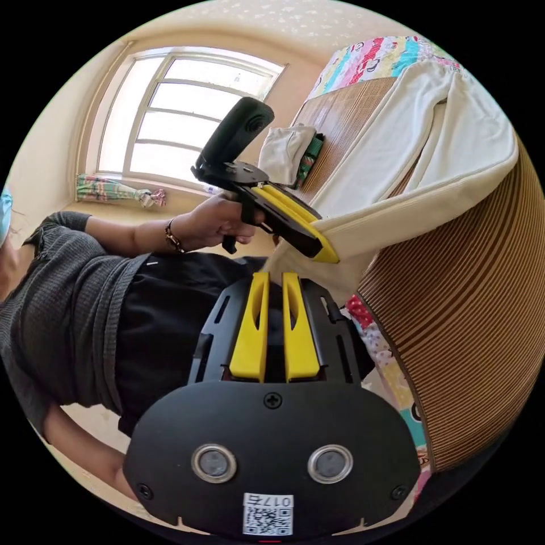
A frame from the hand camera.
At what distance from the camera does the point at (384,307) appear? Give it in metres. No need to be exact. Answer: 0.29 m
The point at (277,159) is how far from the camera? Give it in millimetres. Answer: 555 mm
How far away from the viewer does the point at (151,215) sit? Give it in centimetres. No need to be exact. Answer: 140 cm
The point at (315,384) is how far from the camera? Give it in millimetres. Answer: 49 mm
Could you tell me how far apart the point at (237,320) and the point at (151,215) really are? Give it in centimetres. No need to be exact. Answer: 198 cm
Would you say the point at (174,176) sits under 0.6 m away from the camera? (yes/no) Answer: no
